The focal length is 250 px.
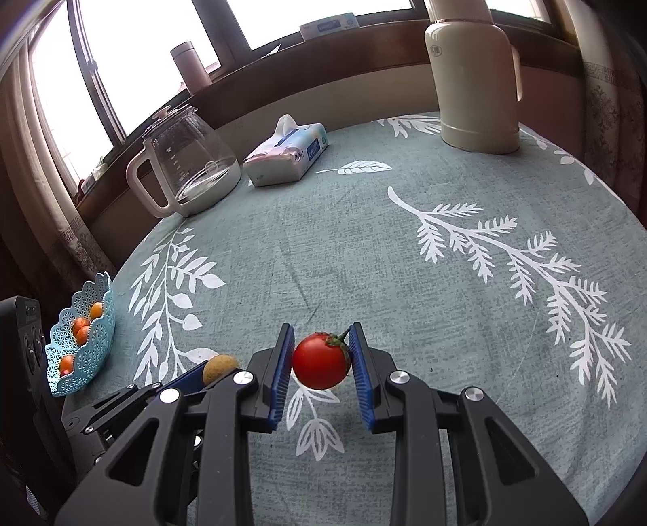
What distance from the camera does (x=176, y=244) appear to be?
33.9cm

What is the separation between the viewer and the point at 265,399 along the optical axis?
0.239 feet

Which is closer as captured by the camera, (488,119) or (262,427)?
(262,427)

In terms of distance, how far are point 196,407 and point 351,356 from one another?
0.072 metres

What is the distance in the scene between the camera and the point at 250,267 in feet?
0.775

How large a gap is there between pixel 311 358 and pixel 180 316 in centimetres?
18.4

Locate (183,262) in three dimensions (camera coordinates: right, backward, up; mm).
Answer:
(-182, -293, 6)

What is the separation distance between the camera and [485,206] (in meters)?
0.186

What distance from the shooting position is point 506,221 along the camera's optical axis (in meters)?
0.167

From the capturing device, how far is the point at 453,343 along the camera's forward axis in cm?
12.5

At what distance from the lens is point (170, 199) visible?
384 mm

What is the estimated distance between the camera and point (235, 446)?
0.049m

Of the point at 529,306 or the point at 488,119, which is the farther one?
the point at 488,119

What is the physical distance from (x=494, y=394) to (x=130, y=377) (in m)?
0.310

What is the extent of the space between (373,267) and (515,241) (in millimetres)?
120

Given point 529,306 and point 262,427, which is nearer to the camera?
point 262,427

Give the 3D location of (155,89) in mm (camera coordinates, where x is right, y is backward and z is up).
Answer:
(-570, -538, 608)

